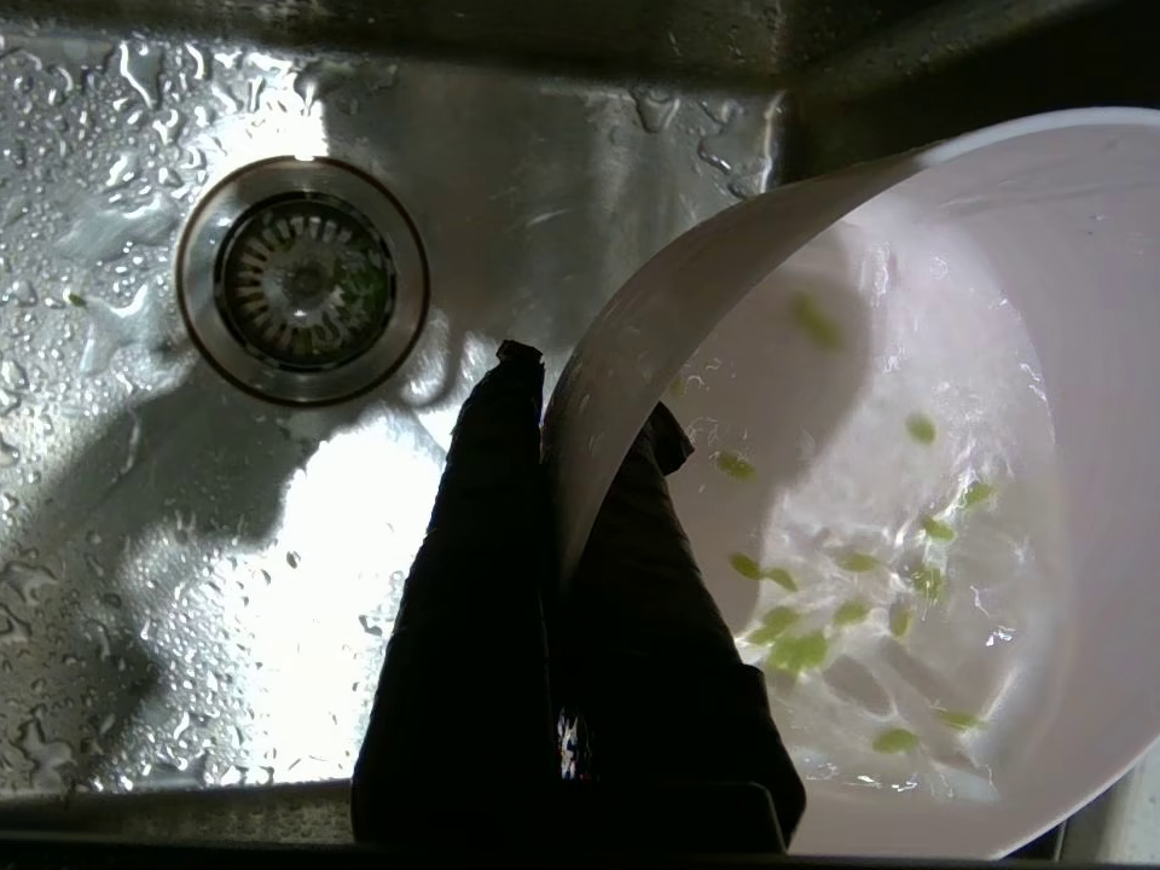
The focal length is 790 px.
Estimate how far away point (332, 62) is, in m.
0.374
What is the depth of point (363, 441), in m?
0.417
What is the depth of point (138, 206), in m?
0.375
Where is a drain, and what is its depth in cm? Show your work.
Location: (302, 285)
Edges: (178, 280), (425, 280)
Apparent size = 425 - 178 = 247 px
Physical size ~ 12.2 cm
Distance = focal length * physical size / apparent size = 790 * 12.2 / 247 = 39.0 cm
